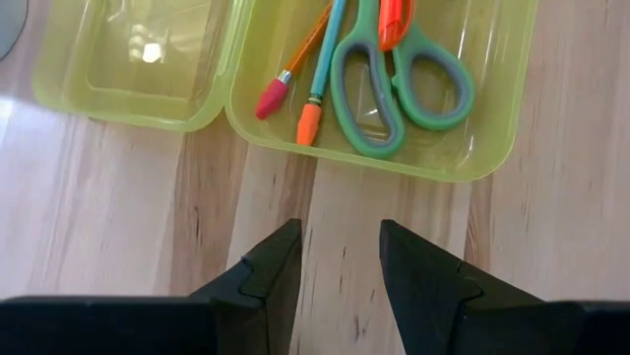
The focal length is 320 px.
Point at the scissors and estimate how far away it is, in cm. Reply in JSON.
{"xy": [403, 87], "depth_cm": 17.4}
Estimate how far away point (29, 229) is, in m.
0.211
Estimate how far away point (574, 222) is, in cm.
16.7
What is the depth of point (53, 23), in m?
0.222
